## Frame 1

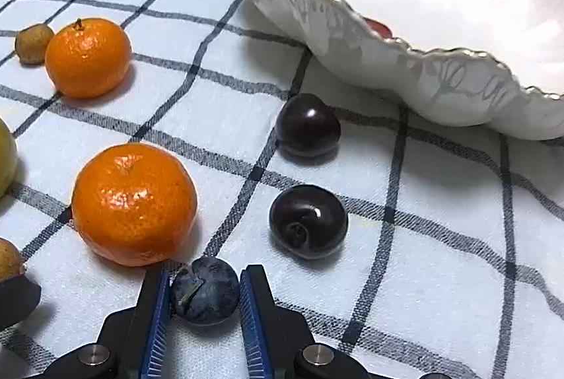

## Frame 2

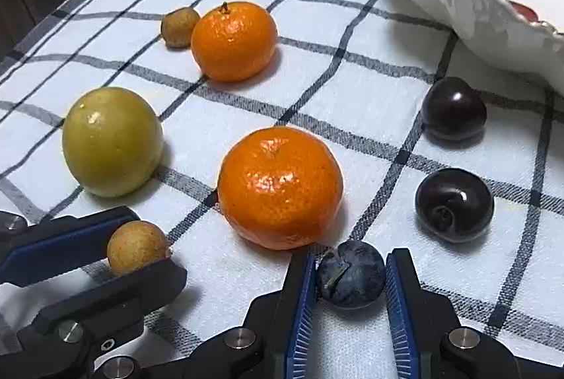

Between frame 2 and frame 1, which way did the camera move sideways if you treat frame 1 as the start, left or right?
Left
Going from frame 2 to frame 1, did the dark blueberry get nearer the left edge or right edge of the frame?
Left edge
